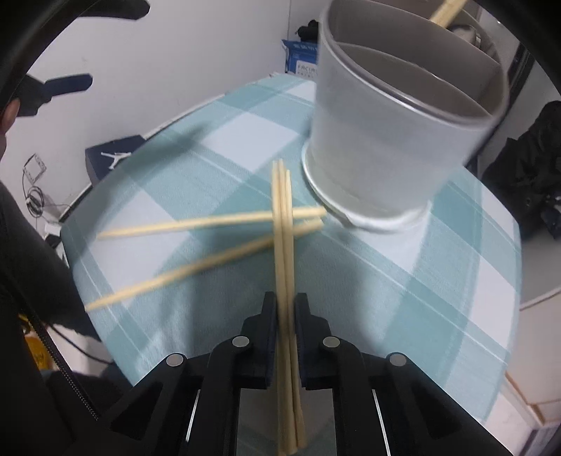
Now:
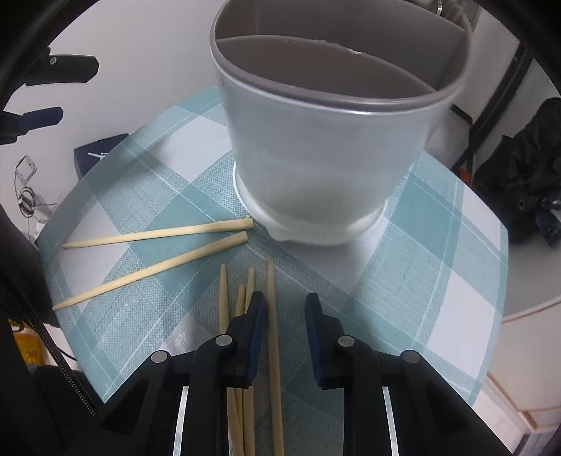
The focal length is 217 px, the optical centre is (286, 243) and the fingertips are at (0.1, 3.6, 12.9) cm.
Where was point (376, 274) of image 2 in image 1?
[428, 257]
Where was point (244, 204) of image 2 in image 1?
[318, 192]
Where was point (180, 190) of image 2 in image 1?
[242, 178]
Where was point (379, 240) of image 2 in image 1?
[426, 229]
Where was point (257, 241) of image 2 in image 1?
[331, 229]
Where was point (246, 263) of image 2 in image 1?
[324, 249]
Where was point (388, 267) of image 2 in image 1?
[435, 252]
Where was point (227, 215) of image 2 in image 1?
[296, 203]
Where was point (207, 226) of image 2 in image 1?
[280, 213]
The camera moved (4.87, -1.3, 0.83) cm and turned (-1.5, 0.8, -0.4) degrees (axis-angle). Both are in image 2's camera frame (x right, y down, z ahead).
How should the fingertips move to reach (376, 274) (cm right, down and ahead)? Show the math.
Match in image 1: (428, 257)
Lens distortion: too large to triangulate
Depth ~ 14.0 cm
Right of the camera ~ 6.2 cm
Down from the camera ~ 2.1 cm
From the fingertips = (right, down, depth) - fingertips = (6.2, 2.1, 14.0) - (0.1, 3.6, 12.9) = (6.1, -1.5, 1.1) cm
Would closing now pinch that exact spot? no
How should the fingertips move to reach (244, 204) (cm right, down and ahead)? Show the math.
Match in image 1: (318, 192)
Lens distortion: small
With the camera's turn undone = (318, 192) rotated by (1.5, -0.8, 0.4) degrees = (315, 186)
Disparity in x = 315 - 244 = 71 px
Pixels from centre = 315 - 286 = 29 px
Depth = (focal length * move right - pixels from centre * move ahead) / disparity = (217 * 4.87 - 29 * 0.83) / 71 = (1056.79 - 24.07) / 71 = 1032.72 / 71 = 14.5 cm
Right of the camera ~ -3.0 cm
Down from the camera ~ -2.7 cm
From the fingertips = (right, down, depth) - fingertips = (-3.0, -2.7, 14.5) - (0.1, 3.6, 12.9) = (-3.1, -6.3, 1.6) cm
Would closing now pinch that exact spot? no
